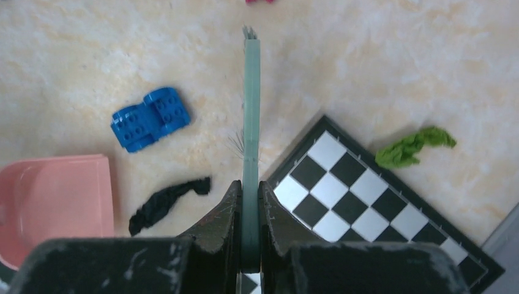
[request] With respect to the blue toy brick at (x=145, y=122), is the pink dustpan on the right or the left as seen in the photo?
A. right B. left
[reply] B.
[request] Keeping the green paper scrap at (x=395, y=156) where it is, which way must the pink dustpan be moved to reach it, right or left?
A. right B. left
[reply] A.
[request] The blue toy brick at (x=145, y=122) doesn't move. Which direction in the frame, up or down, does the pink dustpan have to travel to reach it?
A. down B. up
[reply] B.
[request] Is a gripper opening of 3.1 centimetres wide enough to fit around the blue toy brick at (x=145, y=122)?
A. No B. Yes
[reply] A.
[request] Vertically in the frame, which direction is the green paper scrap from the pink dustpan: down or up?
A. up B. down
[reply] A.
